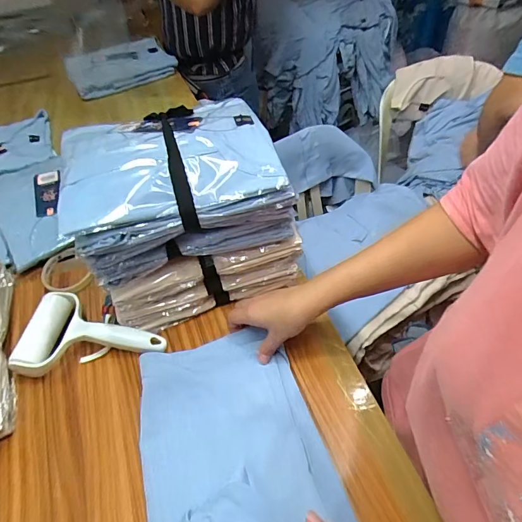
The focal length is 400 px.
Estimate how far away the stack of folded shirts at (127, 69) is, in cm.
105.5
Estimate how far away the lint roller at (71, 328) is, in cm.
52.3
